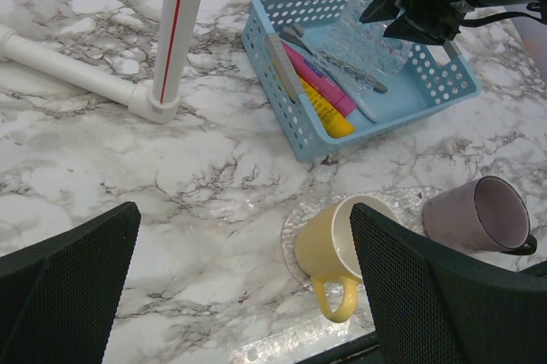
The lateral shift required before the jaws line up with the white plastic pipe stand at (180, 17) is 0.05 m to the left.
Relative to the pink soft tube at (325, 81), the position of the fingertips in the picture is lower.
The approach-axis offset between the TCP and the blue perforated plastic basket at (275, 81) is 0.27 m.
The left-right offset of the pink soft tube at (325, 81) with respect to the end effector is 0.09 m to the right.
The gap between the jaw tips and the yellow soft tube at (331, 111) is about 0.33 m.
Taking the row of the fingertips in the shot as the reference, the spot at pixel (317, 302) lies below it.
